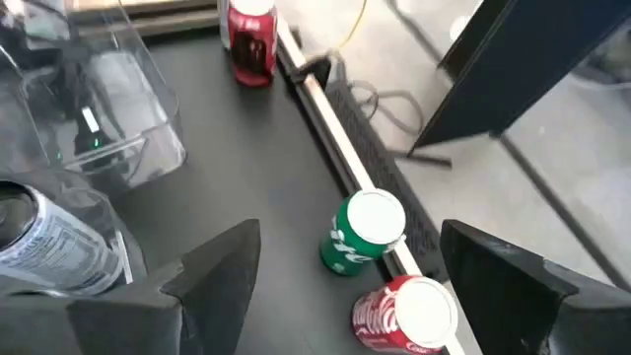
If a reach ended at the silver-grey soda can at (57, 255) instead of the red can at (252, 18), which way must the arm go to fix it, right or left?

Right.

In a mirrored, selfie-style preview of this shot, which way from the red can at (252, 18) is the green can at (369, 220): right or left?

Left.

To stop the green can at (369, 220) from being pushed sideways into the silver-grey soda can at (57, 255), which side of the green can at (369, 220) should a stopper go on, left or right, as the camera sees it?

Left.

